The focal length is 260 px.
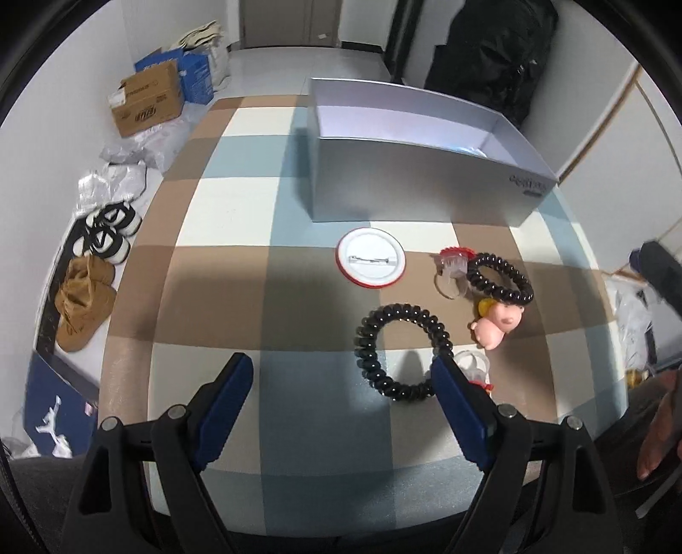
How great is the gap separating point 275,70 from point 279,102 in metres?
1.540

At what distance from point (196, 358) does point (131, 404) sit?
52mm

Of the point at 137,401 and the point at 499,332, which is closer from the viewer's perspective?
the point at 137,401

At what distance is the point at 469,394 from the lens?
78 mm

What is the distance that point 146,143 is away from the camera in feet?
2.031

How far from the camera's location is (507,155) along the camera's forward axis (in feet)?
0.607

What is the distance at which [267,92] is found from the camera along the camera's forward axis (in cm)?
101.7

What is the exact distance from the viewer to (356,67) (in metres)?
1.324

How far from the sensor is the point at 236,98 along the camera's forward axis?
23.4cm

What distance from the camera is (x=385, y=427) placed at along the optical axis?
116mm

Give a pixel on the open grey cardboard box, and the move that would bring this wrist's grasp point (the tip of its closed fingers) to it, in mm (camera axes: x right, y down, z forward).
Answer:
(422, 188), offset (50, -97, 15)

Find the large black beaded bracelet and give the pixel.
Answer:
[401,352]

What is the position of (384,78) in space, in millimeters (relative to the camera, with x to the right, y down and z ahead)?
(283, -1375, 1272)

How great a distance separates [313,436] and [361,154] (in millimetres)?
140

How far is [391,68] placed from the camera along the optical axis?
1345 millimetres

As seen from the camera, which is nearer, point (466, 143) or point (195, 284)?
point (195, 284)

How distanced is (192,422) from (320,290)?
9.6cm

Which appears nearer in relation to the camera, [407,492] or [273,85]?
[407,492]

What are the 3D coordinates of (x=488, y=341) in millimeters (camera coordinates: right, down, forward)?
(86, 30, 133)
